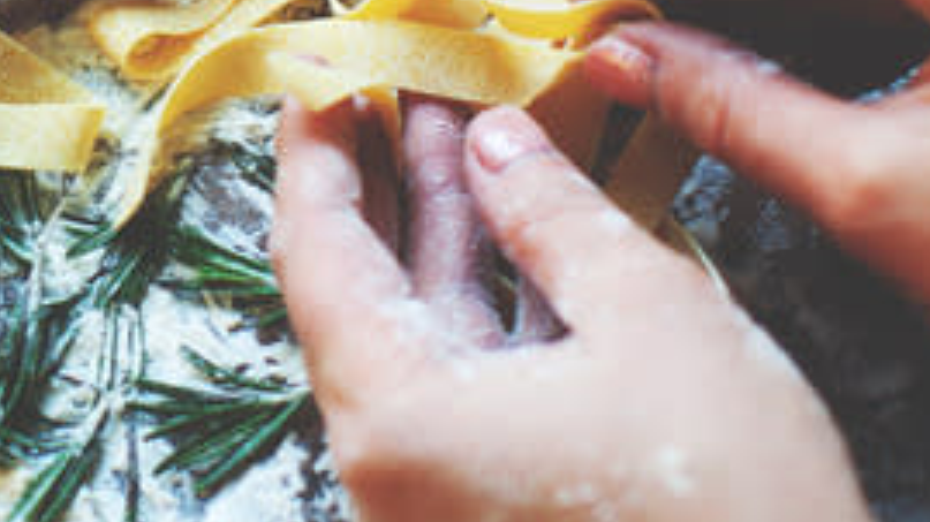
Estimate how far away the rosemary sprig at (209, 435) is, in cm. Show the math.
Edge pixels: (159, 471), (288, 380)
Physical size ≈ 2.8 cm
Apparent size = sqrt((288 - 159)^2 + (471 - 380)^2) = 158 px
Focal length ≈ 4120 px
Depth = focal length * physical size / apparent size = 4120 * 2.8 / 158 = 73.0 cm
